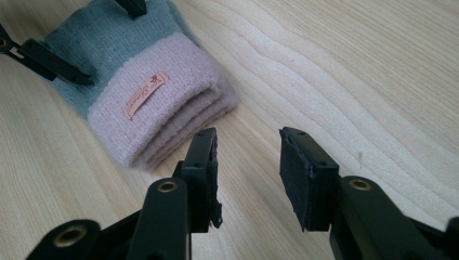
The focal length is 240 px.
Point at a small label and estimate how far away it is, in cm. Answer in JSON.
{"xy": [158, 78], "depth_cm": 13.6}
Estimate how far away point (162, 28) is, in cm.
17.8
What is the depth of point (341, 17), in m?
0.167
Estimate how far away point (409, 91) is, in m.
0.143
